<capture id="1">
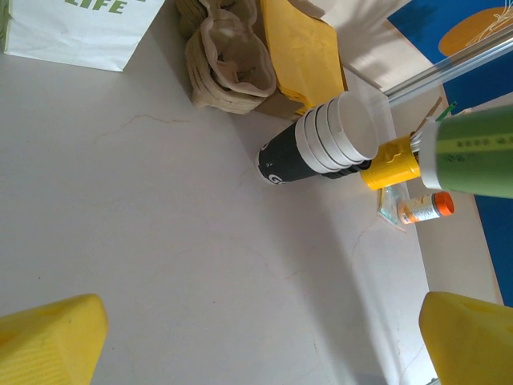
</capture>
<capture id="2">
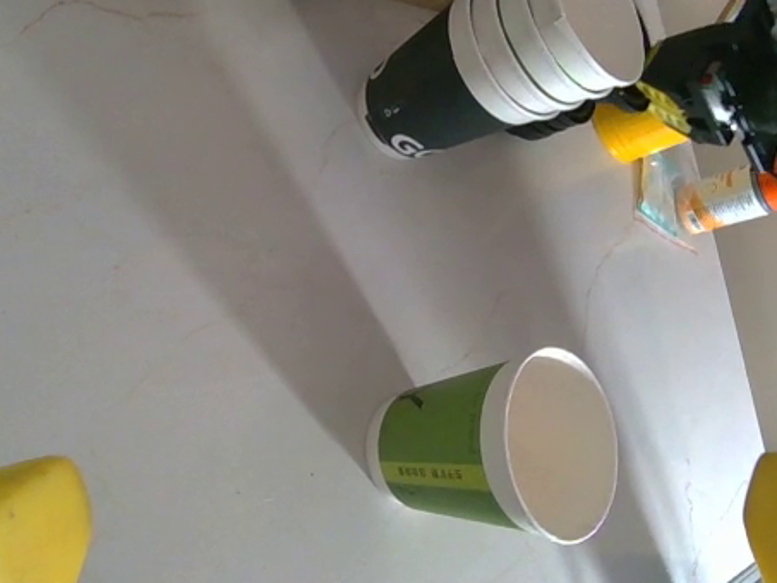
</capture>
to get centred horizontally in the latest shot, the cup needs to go left.
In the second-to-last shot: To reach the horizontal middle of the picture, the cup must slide left.
